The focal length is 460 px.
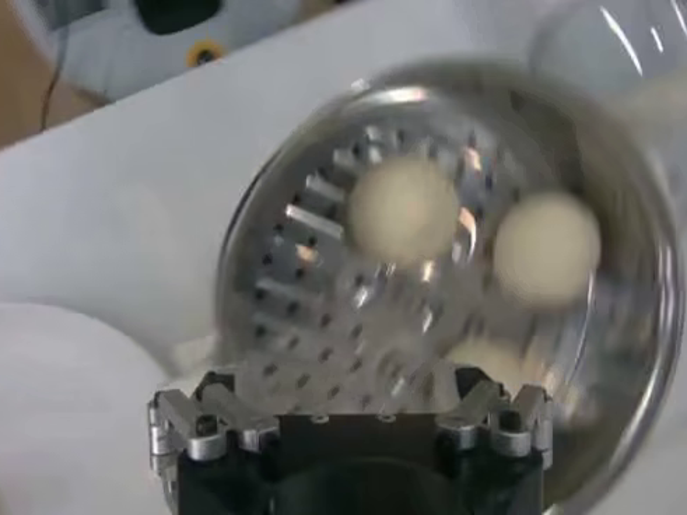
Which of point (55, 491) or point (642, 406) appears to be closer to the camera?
point (642, 406)

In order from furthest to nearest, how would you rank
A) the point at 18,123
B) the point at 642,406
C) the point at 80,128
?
the point at 18,123 → the point at 80,128 → the point at 642,406

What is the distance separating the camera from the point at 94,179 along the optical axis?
406 mm

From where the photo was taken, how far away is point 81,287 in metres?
0.41

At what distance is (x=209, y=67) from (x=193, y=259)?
7.05 inches

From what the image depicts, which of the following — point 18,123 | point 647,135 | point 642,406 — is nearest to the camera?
point 642,406

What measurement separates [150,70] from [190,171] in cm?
53.6

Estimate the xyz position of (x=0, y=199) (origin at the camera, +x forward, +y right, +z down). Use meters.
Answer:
(0.388, -0.301, -0.051)

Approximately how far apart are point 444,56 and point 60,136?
0.38m

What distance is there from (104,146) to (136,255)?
102 mm

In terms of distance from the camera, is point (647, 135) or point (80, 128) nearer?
point (80, 128)

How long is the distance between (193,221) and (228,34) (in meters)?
0.58

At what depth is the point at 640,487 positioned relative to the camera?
1.845ft

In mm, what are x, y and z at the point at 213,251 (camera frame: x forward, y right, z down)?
(436, -125, -6)

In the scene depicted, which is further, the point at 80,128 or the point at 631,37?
the point at 631,37

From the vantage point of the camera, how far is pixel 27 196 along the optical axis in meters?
0.39

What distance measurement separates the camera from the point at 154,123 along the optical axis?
416 millimetres

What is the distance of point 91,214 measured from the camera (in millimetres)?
407

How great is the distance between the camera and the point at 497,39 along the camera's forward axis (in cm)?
49.0

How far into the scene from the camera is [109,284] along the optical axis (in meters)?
0.41

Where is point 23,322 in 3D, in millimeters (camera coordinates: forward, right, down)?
(394, -287, 58)

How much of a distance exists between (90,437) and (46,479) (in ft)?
0.18

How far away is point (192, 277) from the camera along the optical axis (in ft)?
1.42
